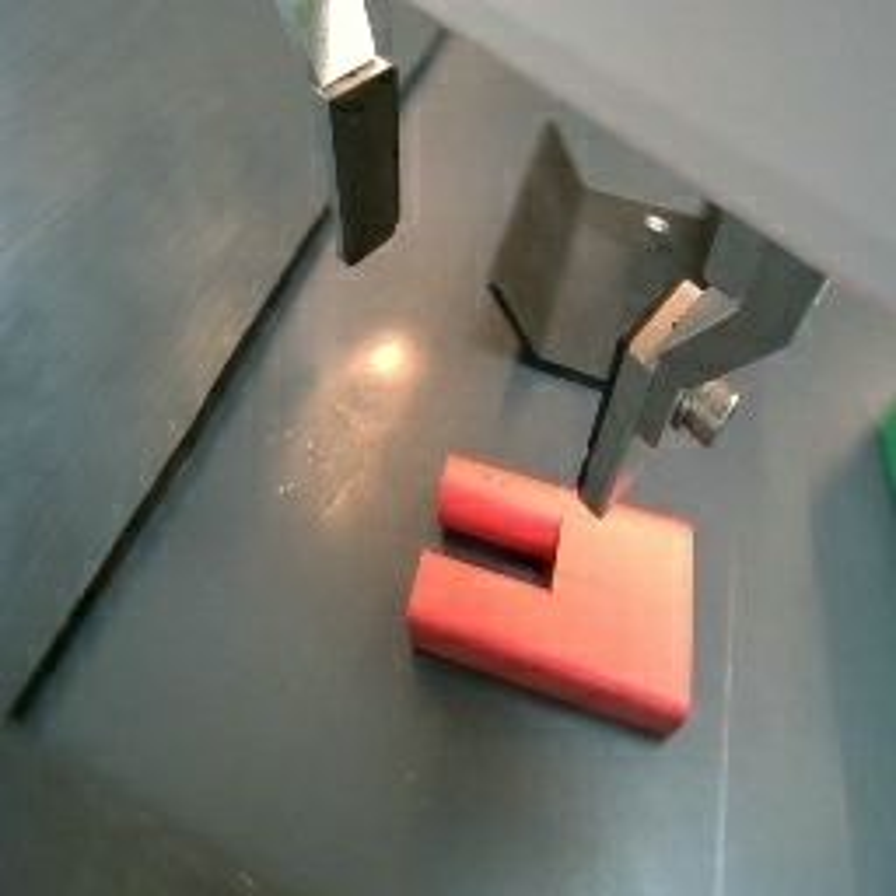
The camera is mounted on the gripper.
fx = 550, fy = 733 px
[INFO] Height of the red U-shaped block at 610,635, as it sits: 0.024 meters
